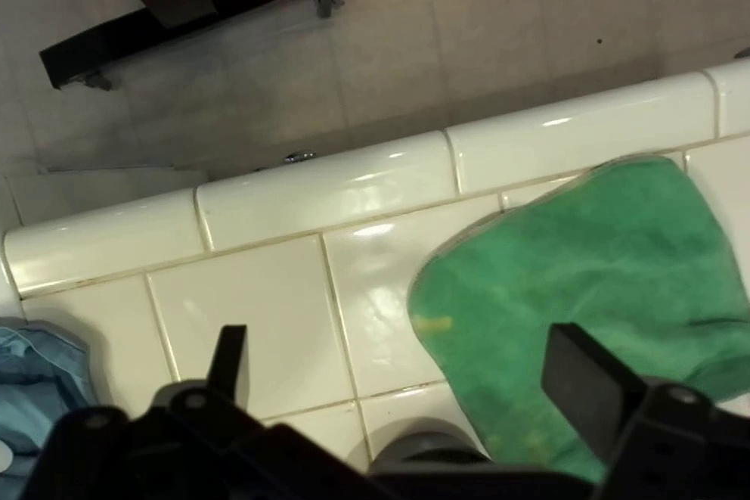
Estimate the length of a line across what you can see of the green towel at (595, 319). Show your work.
Real size ≈ 19.1 cm
Opposite edges: (457, 397), (729, 245)
Apparent size = √((729 - 457)² + (397 - 245)²) = 312 px
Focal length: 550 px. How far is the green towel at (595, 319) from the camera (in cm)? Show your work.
Distance from the camera = focal length × real size / apparent size = 550 × 19.1 / 312 = 33.7 cm
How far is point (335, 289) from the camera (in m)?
0.351
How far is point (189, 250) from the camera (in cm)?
34.7
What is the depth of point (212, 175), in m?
1.284
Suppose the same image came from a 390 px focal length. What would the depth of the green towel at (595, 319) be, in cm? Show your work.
Distance from the camera = focal length × real size / apparent size = 390 × 19.1 / 312 = 23.9 cm
